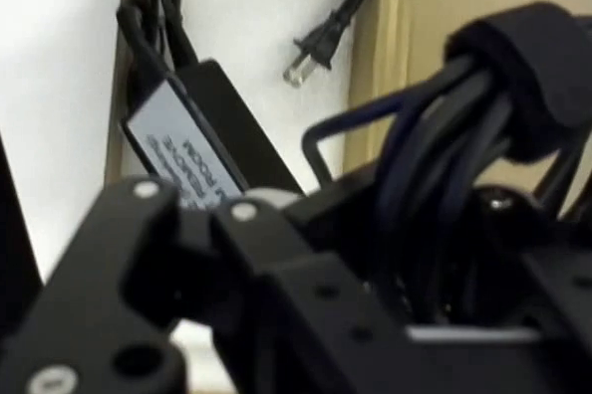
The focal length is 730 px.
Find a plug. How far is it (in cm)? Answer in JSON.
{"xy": [316, 45], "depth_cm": 39.2}
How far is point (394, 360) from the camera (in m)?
0.08
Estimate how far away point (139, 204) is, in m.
0.13
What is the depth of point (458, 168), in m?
0.13
